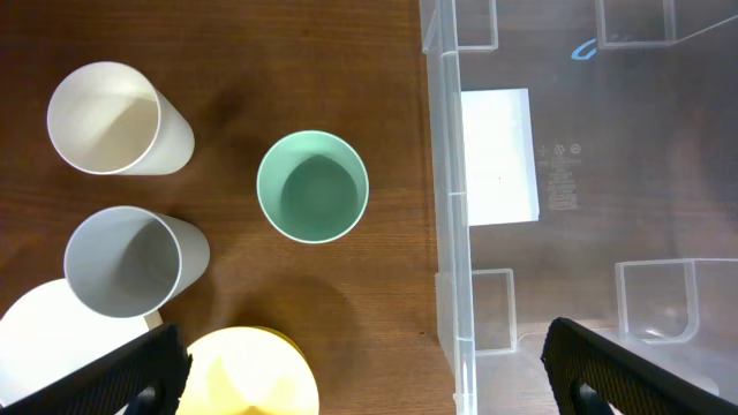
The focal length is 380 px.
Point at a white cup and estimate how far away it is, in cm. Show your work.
Location: (119, 130)
Opposite edges: (120, 63), (120, 173)
Size in pixels = 173 - 63 = 110 px
True size ≈ 8.5 cm
Depth = focal length · true size / size in pixels = 380 · 8.5 / 110 = 29.4 cm
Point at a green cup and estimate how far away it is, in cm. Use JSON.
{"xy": [311, 178], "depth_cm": 33.3}
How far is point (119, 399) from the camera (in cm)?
7.0
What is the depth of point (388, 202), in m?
0.344
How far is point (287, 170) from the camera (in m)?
0.308
